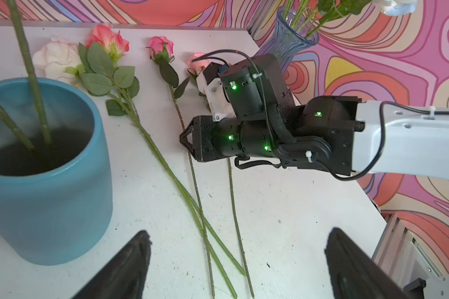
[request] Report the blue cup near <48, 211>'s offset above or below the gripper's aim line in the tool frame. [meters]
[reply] The gripper should go 0.029 m down.
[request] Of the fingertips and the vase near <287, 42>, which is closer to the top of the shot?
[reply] The vase near <287, 42> is nearer the top of the shot than the fingertips.
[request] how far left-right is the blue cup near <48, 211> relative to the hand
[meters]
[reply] 0.125 m to the left, roughly.
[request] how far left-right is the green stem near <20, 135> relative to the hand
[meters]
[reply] 0.145 m to the left, roughly.
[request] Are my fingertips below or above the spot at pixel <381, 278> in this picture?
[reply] In the picture, the fingertips are above the spot at pixel <381, 278>.
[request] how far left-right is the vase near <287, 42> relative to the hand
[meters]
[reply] 0.102 m to the right, roughly.
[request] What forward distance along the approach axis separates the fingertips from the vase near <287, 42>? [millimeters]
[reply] Roughly 371 mm ahead of the tips.
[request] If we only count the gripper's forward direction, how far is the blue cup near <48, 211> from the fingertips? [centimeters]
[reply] The blue cup near <48, 211> is 4.4 cm ahead.
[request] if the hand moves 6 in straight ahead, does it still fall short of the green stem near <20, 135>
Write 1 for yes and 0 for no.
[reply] 0
